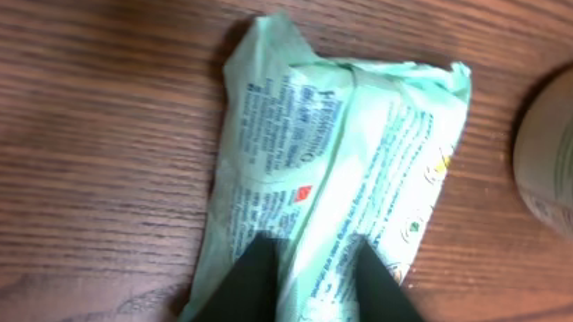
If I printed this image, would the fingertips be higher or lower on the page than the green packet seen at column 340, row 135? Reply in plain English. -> In the image, the fingertips appear lower than the green packet seen at column 340, row 135.
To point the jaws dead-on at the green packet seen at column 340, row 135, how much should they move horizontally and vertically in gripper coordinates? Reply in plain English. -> To line the gripper up with the green packet seen at column 340, row 135 in its own frame, it should move 0.7 cm to the right and 2.2 cm up.
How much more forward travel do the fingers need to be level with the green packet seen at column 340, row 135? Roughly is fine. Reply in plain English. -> To be level with the green packet seen at column 340, row 135, the gripper must still advance 1 centimeter.
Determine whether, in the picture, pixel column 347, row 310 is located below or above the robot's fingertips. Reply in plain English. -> Pixel column 347, row 310 appears below the robot's fingertips in the picture.
